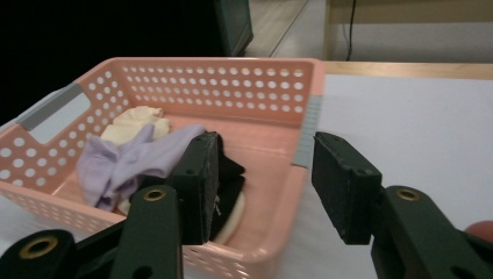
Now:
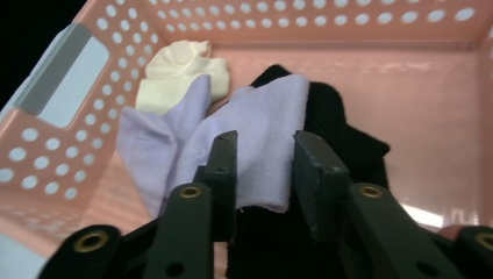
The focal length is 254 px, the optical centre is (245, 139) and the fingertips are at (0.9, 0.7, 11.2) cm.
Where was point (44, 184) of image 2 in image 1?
[14, 179]
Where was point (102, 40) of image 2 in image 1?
[89, 96]
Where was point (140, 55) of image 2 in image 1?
[112, 110]
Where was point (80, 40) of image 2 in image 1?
[74, 93]
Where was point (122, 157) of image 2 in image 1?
[78, 174]
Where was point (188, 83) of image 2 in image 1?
[139, 129]
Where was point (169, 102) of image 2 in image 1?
[122, 140]
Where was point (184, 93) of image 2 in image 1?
[134, 135]
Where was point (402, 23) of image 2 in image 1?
[271, 110]
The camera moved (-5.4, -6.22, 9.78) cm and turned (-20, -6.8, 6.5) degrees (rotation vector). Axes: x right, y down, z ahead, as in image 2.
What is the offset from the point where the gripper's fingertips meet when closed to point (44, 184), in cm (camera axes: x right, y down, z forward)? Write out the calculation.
In image 1: (14, 179)
Lens distortion: small
With the camera's turn undone = (14, 179) rotated by (20, 6.8, -6.5) degrees = (66, 112)
Shift in y = 112 - 184 = -72 px
Pixels from centre = 112 - 139 = -27 px
Depth = (focal length · move down - pixels from centre · move ahead) / shift = (254 · (-6.22) - (-27) · 9.78) / (-72) = (-1579.88 - (-264.06)) / (-72) = -1315.82 / (-72) = 18.3 cm
Right of the camera ≈ -14.7 cm
Down from the camera ≈ 3.3 cm
Offset = (right, down, depth) - fingertips = (-14.7, 3.3, 18.3) - (0.9, 0.7, 11.2) = (-15.6, 2.6, 7.1) cm
Between the fingers? no
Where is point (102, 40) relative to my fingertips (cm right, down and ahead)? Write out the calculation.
In image 1: (89, 96)
Lens distortion: small
With the camera's turn undone = (89, 96) rotated by (20, 6.8, -6.5) degrees = (104, 20)
Shift in y = 20 - 40 = -20 px
Pixels from centre = 20 - 139 = -119 px
Depth = (focal length · move down - pixels from centre · move ahead) / shift = (254 · (-6.22) - (-119) · 9.78) / (-20) = (-1579.88 - (-1163.82)) / (-20) = -416.06 / (-20) = 20.8 cm
Right of the camera ≈ -11.9 cm
Down from the camera ≈ -8.2 cm
Offset = (right, down, depth) - fingertips = (-11.9, -8.2, 20.8) - (0.9, 0.7, 11.2) = (-12.8, -8.9, 9.6) cm
Between the fingers? no
